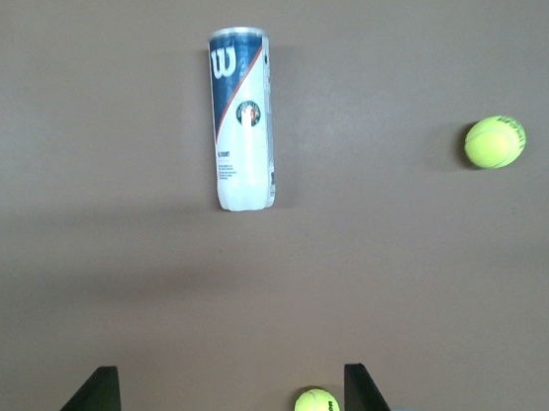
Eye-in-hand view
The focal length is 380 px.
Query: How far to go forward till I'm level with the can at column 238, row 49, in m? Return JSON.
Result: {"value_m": 0.299}
